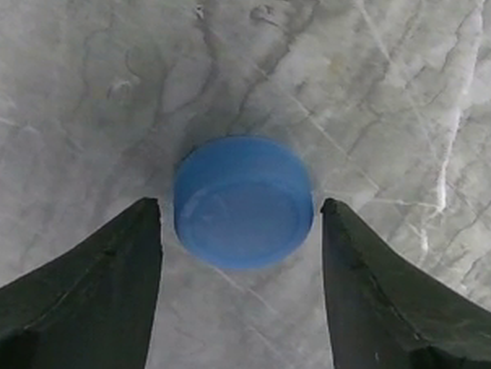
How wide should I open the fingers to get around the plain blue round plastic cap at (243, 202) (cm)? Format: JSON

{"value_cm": 3.1}

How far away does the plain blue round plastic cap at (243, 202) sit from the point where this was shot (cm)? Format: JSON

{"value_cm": 13.9}

